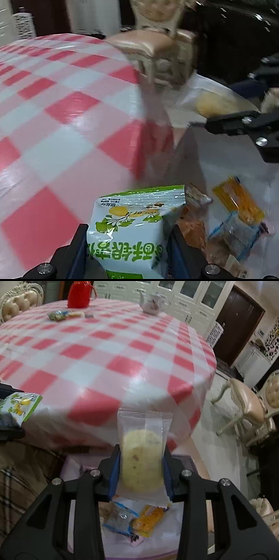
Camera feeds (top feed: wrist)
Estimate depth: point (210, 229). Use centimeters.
35.6

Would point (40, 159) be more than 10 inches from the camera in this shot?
no

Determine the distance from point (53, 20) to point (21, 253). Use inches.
149.1

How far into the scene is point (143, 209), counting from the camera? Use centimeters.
10.6

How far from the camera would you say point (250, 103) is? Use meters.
0.181

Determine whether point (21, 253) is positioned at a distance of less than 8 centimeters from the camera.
no

